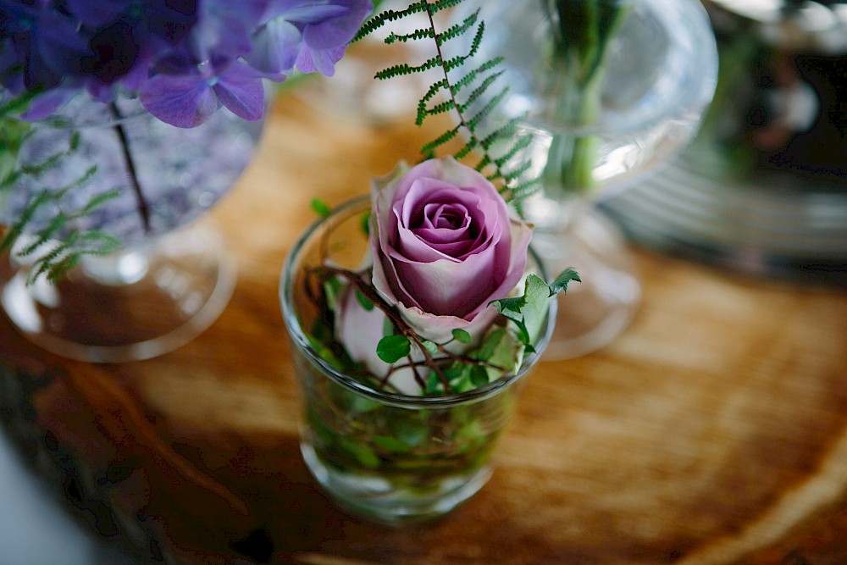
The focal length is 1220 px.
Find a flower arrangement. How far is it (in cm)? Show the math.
Pixel: (436, 286)
Endpoints: (388, 388), (484, 177)
Apparent span = √((484 − 388)² + (388 − 177)²) = 232 px
Actual span ≈ 6.2 cm
Depth = focal length × actual span ÷ apparent span = 1220 × 6.2 ÷ 232 = 32.6 cm
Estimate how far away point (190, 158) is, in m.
0.409
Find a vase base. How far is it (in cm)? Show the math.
Pixel: (391, 497)
Endpoints: (312, 475), (476, 492)
Apparent span = √((476 − 312)² + (492 − 475)²) = 165 px
Actual span ≈ 5.4 cm
Depth = focal length × actual span ÷ apparent span = 1220 × 5.4 ÷ 165 = 39.9 cm
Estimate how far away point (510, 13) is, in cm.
44.0
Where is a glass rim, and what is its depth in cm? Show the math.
Pixel: (383, 394)
Endpoints: (281, 285), (515, 381)
Apparent span = √((515 − 281)² + (381 − 285)²) = 253 px
Actual span ≈ 7.3 cm
Depth = focal length × actual span ÷ apparent span = 1220 × 7.3 ÷ 253 = 35.2 cm
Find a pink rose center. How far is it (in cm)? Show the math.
Pixel: (446, 228)
Endpoints: (414, 218), (478, 240)
Apparent span = √((478 − 414)² + (240 − 218)²) = 68 px
Actual span ≈ 1.8 cm
Depth = focal length × actual span ÷ apparent span = 1220 × 1.8 ÷ 68 = 32.3 cm
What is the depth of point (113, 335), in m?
0.447
